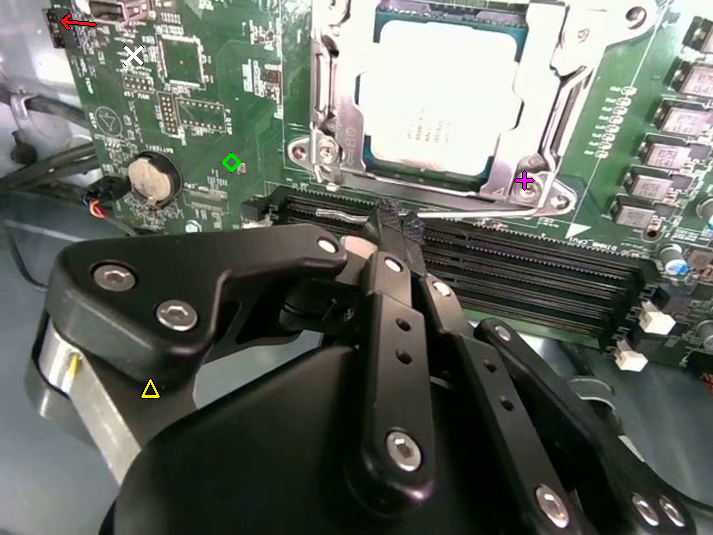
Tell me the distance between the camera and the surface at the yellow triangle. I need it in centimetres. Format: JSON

{"answer_cm": 6.9}

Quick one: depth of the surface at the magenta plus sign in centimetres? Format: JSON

{"answer_cm": 14.2}

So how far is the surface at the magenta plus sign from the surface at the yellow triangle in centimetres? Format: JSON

{"answer_cm": 12.3}

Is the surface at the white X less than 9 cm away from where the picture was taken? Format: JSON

{"answer": false}

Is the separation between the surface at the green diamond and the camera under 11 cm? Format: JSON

{"answer": false}

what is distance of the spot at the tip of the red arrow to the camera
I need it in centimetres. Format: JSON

{"answer_cm": 15.7}

